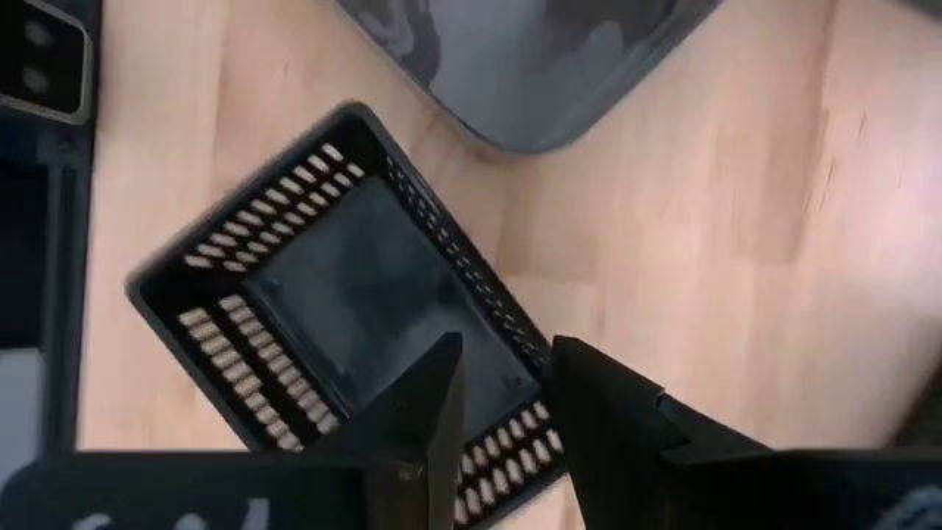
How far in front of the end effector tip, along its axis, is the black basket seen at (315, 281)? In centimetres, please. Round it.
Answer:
approximately 11 cm
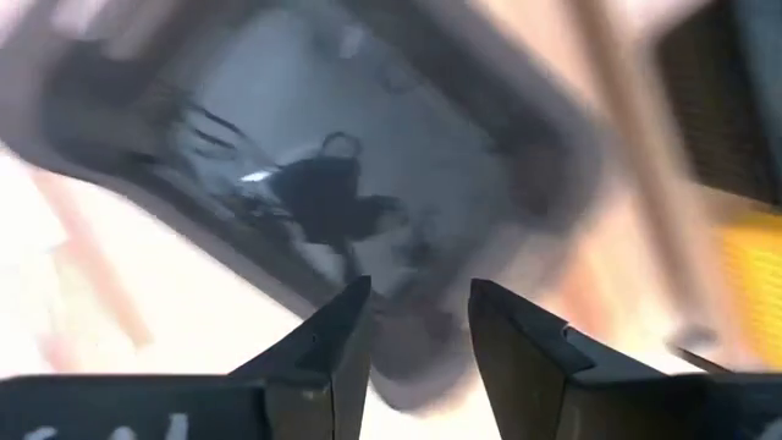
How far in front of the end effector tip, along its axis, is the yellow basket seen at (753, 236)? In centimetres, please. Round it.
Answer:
approximately 11 cm
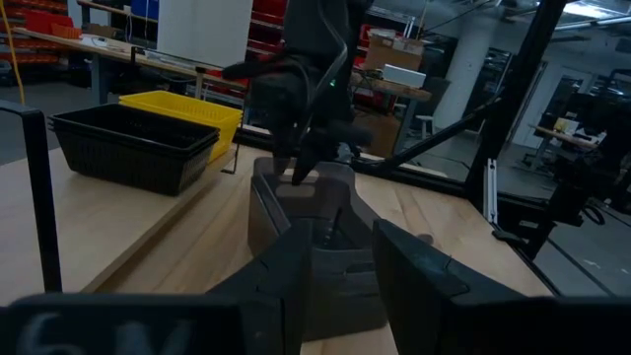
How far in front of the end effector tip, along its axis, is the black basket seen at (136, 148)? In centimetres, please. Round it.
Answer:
approximately 24 cm
